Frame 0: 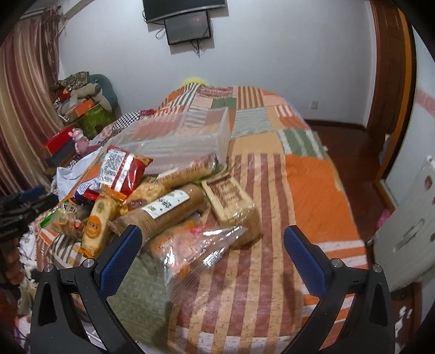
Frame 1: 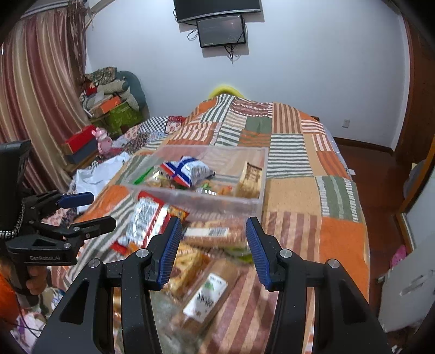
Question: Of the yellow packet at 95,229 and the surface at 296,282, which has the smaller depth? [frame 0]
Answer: The surface at 296,282.

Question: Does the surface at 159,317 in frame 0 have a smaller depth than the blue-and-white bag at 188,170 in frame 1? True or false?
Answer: True.

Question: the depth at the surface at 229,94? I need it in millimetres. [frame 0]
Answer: 722 millimeters.

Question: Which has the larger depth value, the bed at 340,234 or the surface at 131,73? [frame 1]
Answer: The surface at 131,73.

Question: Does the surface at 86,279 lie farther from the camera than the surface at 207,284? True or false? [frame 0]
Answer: False.

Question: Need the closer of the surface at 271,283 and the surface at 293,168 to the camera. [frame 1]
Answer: The surface at 271,283.

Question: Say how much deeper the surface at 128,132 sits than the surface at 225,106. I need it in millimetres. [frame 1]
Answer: 491 millimeters.

